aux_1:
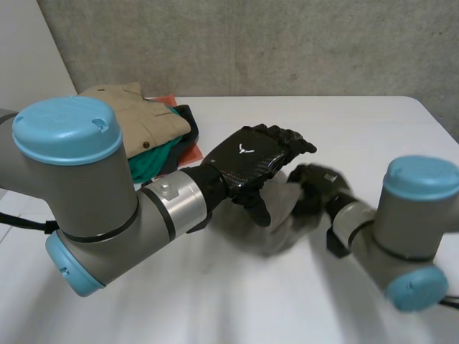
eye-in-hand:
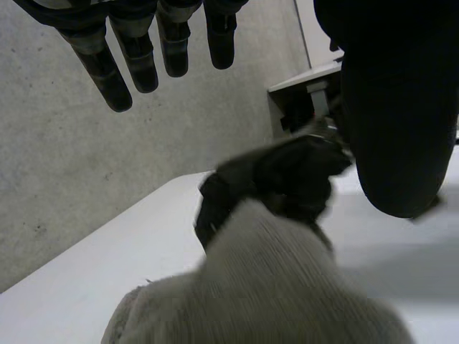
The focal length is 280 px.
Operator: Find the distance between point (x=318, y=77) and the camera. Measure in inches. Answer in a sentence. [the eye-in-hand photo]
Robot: Along the camera's viewing axis, point (x=318, y=77) is 60.9 inches out.
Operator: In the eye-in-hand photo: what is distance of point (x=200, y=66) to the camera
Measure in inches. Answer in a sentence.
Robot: The camera's distance to point (x=200, y=66) comes out to 46.0 inches.
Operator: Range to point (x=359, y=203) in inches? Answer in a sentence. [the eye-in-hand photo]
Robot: Point (x=359, y=203) has a depth from the camera of 16.4 inches.
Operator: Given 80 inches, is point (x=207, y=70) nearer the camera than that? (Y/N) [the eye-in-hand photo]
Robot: Y
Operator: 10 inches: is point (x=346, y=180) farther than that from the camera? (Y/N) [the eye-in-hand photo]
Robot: Y
